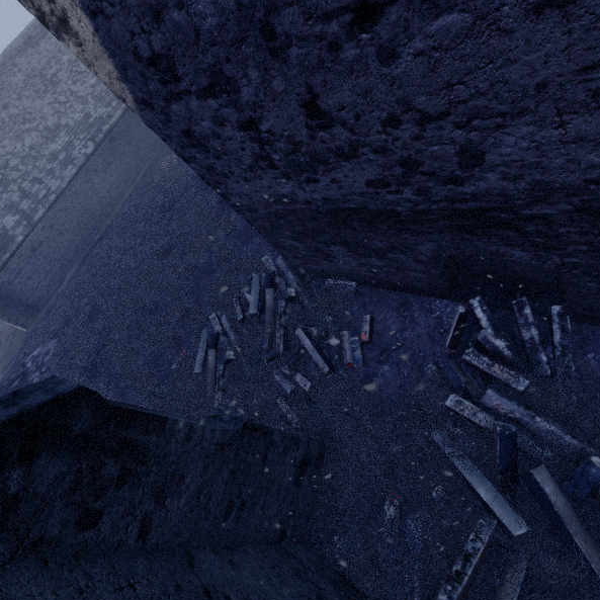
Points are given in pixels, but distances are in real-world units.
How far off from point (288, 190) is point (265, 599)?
4546 mm

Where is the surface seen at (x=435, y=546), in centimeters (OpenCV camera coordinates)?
(162, 295, 393)

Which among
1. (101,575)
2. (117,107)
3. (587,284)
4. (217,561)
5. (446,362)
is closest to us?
(101,575)

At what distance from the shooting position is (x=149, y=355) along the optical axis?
9590mm

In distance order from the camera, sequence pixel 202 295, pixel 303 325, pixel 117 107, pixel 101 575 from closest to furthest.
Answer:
pixel 101 575, pixel 303 325, pixel 202 295, pixel 117 107

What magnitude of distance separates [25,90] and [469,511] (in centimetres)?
3002

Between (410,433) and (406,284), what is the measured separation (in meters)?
2.41

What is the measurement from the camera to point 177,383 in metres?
7.77

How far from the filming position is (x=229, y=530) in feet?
11.3

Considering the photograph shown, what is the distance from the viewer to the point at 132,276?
12.6 metres

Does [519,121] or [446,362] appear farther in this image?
[446,362]

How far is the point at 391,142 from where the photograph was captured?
2.96m

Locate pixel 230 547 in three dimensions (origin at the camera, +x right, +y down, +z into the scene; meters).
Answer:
(-0.74, 2.60, 3.39)

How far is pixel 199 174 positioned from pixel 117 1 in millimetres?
2600

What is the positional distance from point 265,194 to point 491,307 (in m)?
3.86

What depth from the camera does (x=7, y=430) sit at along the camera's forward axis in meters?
2.02

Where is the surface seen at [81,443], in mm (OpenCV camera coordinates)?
(-1622, 1065, 2362)

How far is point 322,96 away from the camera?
2.82m

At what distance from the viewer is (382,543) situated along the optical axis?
13.2 feet

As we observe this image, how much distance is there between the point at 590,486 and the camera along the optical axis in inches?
128

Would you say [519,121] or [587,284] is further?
[587,284]

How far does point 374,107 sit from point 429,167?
76 centimetres

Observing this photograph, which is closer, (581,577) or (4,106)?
(581,577)
